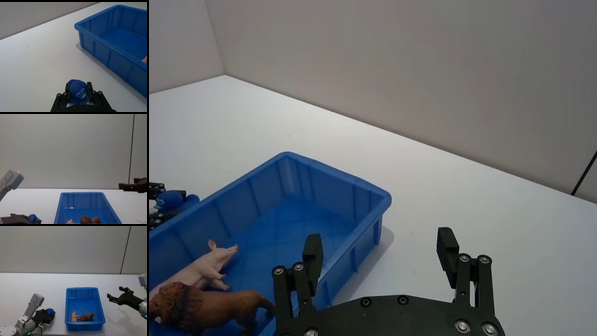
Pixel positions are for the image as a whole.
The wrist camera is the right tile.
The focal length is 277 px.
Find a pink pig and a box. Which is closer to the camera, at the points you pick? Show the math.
Pink pig: at (198, 266), depth ≈ 28.1 cm
Box: at (358, 188), depth ≈ 33.9 cm
Compare the depths: 28.1 < 33.9
Answer: pink pig
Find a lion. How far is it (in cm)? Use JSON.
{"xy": [198, 308], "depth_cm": 22.1}
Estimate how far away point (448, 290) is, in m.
0.305
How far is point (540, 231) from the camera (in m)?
0.378
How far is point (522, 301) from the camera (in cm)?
29.7
